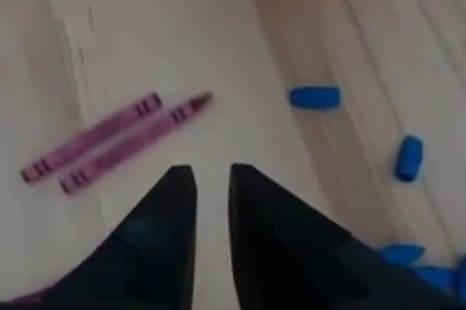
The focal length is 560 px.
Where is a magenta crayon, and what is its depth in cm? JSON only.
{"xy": [163, 124], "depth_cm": 29.9}
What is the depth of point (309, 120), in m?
0.294
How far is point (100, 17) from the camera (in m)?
0.320
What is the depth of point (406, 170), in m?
0.276
